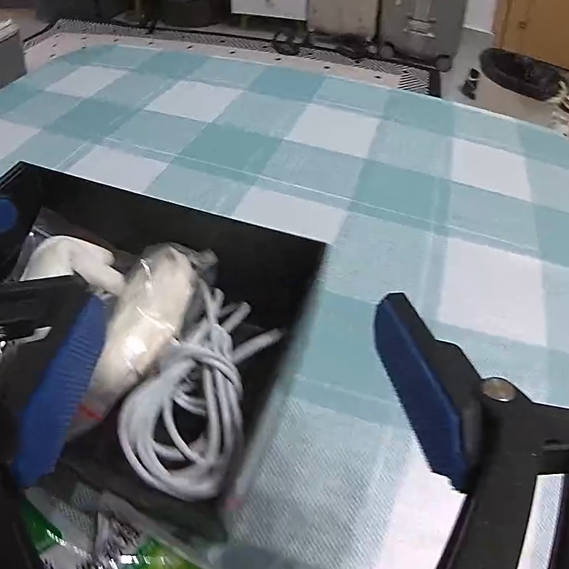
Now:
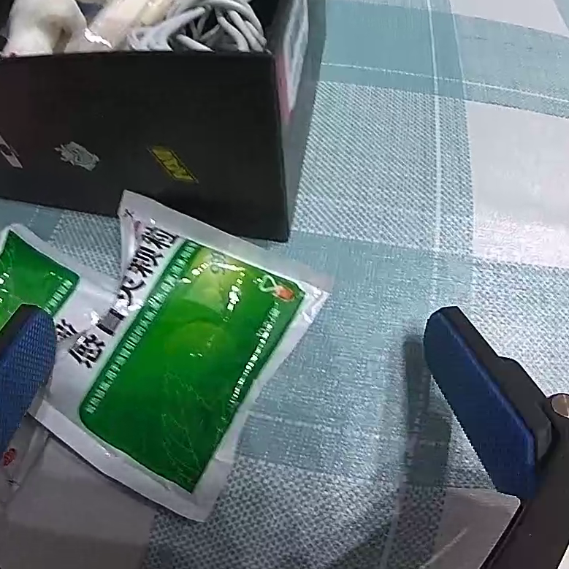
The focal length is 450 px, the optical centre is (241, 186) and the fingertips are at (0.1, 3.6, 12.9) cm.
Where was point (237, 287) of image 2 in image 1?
out of view
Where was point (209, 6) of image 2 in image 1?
[200, 362]
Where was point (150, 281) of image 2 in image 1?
[114, 568]
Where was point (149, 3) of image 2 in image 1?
[146, 349]
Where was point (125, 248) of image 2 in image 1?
[100, 533]
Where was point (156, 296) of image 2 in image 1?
out of view
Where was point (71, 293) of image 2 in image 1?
[55, 544]
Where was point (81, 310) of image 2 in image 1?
[62, 560]
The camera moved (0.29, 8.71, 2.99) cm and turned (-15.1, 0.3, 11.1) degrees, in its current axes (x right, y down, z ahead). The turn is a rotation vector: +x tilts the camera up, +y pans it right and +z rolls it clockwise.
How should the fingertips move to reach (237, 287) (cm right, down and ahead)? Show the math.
In image 1: out of view, so can't triangulate
Depth by eye ≈ 12.6 cm
Right of the camera = (x - centre x) × depth / focal length = (237 - 241) × 12.6 / 450 = -0.1 cm
Down from the camera = (y - centre y) × depth / focal length = (287 - 186) × 12.6 / 450 = 2.8 cm
Offset = (right, down, depth) - fingertips = (-0.1, 2.8, 12.6) - (0.1, 3.6, 12.9) = (-0.2, -0.8, -0.3) cm
Between the fingers? yes
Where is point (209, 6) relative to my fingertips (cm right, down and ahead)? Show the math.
In image 1: (200, 362)
Lens distortion: too large to triangulate
Depth by eye ≈ 14.8 cm
Right of the camera ≈ -1.1 cm
Down from the camera ≈ -6.3 cm
Offset = (right, down, depth) - fingertips = (-1.1, -6.3, 14.8) - (0.1, 3.6, 12.9) = (-1.2, -9.9, 1.9) cm
Between the fingers? no
